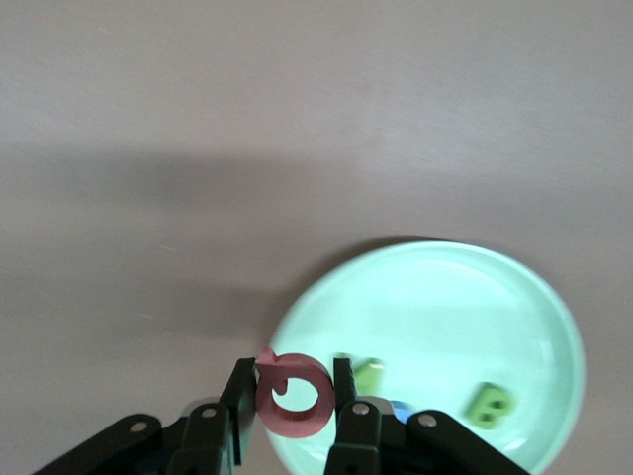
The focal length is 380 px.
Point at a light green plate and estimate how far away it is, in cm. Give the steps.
Pixel: (456, 317)
Opposite edges: (328, 275), (581, 394)
Span in the image = √((581 - 328)² + (394 - 275)²) = 280 px
Physical span ≈ 17.7 cm
Depth = focal length × physical span / span in the image = 380 × 17.7 / 280 = 24.0 cm
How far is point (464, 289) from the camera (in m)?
0.244
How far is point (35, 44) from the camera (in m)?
0.215
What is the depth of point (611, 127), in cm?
22.9
